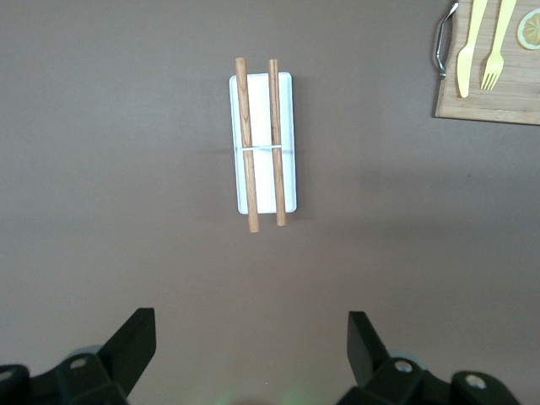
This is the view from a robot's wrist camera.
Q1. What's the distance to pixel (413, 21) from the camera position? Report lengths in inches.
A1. 20.9 inches

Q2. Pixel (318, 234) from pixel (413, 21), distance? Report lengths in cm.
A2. 39.1 centimetres

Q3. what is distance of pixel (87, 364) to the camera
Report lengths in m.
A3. 0.111 metres

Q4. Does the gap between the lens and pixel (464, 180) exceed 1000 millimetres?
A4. no

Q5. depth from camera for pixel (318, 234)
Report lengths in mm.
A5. 608 millimetres

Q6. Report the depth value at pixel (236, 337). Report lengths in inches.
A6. 25.9 inches

